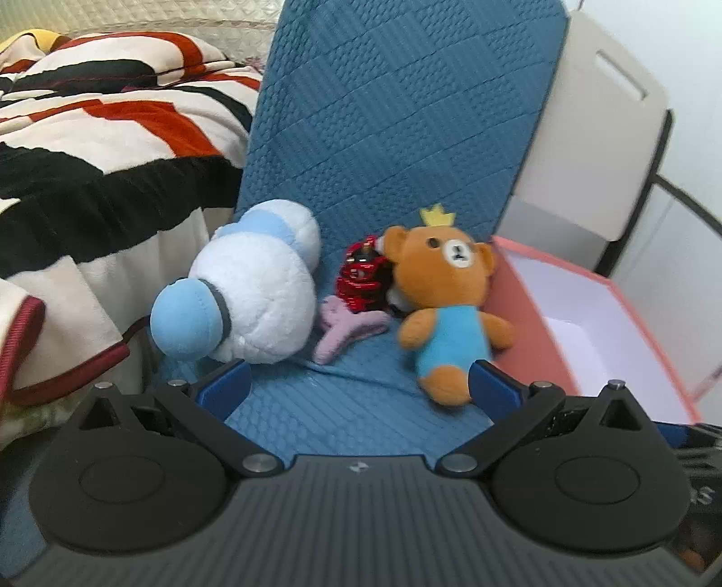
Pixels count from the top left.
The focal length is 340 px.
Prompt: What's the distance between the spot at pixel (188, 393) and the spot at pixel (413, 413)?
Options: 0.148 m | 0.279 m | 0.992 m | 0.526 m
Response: 0.279 m

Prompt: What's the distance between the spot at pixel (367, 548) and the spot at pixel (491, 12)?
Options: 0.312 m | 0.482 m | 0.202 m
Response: 0.482 m

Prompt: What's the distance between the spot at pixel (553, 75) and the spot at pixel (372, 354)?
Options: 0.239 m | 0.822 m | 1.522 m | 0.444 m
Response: 0.444 m

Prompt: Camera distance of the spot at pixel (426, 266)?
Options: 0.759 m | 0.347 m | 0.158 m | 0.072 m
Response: 0.347 m

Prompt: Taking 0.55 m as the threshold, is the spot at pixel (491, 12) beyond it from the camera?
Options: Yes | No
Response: No

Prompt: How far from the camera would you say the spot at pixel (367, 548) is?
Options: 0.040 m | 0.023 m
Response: 0.040 m

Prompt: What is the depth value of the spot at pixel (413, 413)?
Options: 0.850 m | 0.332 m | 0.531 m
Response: 0.332 m

